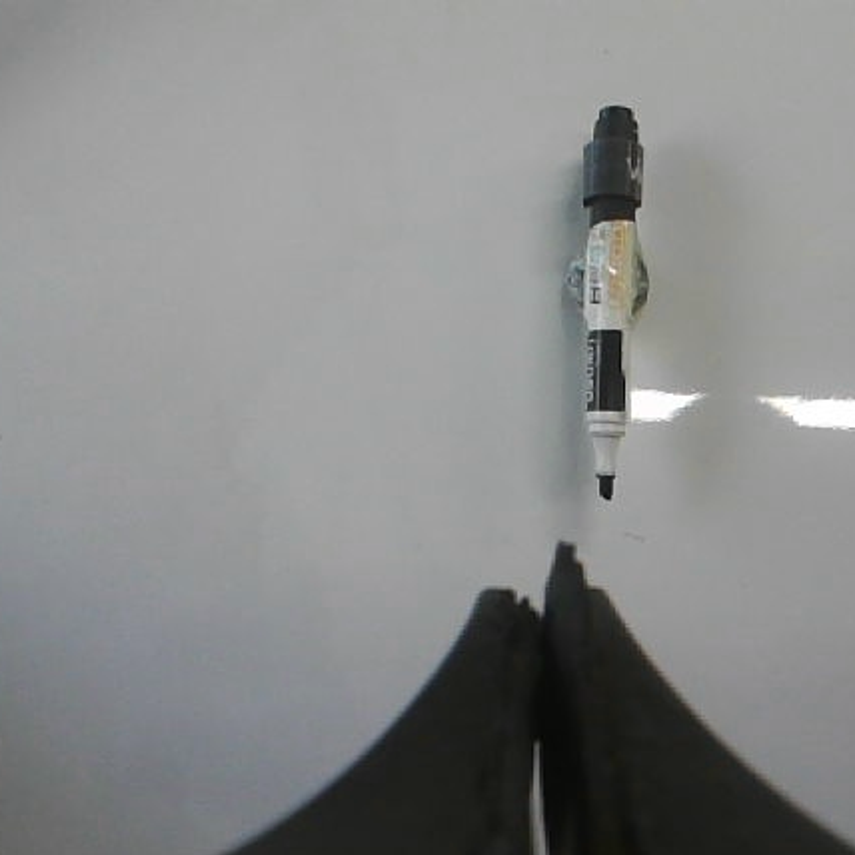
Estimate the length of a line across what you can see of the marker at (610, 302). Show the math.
Physical size ≈ 13.9 cm
Edge pixels: (608, 498), (614, 106)
Size in pixels = √((614 − 608)² + (498 − 106)²) = 392 px
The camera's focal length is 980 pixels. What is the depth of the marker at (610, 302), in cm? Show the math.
Depth = focal length × physical size ÷ size in pixels = 980 × 13.9 ÷ 392 = 34.8 cm
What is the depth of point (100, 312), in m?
0.37
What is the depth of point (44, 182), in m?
0.37
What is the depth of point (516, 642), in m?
0.11
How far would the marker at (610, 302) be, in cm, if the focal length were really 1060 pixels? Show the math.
Depth = focal length × physical size ÷ size in pixels = 1060 × 13.9 ÷ 392 = 37.6 cm
